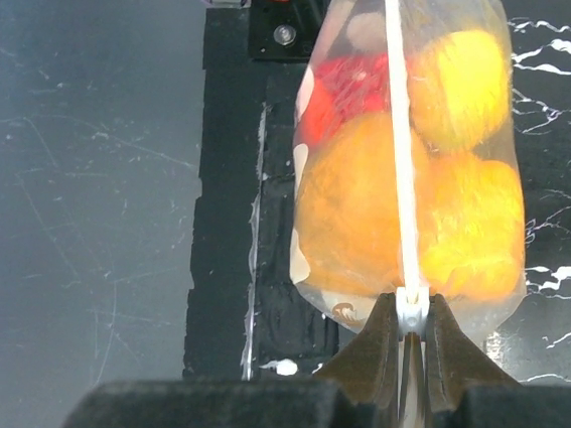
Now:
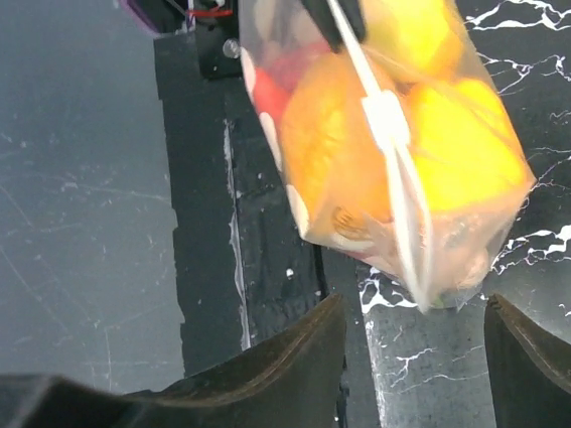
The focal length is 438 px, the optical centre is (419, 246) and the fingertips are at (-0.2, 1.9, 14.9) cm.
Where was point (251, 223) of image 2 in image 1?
[272, 206]
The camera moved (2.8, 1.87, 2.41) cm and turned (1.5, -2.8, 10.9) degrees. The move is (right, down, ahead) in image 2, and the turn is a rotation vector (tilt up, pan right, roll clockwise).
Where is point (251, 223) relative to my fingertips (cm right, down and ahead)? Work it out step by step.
Match in image 1: (272, 206)
Lens distortion: small
With the camera's turn undone = (272, 206) rotated by (-1.5, 2.8, -10.9) degrees = (292, 244)
Disparity in x = 292 − 251 = 41 px
Pixels from centre = 292 − 419 = -127 px
Depth = (focal length × move right − pixels from centre × move ahead) / disparity = (438 × 2.8 − (-127) × 2.41) / 41 = (1226.4 − (-306.07)) / 41 = 1532.47 / 41 = 37.4 cm
Right of the camera = (x − centre x) × depth / focal length = (251 − 419) × 37.4 / 438 = -14.3 cm
Down from the camera = (y − centre y) × depth / focal length = (223 − 246) × 37.4 / 438 = -2.0 cm
Offset = (right, down, depth) − fingertips = (-14.3, -2.0, 37.4) − (-0.2, 1.9, 14.9) = (-14.1, -3.9, 22.5) cm
Would closing now pinch that exact spot? no
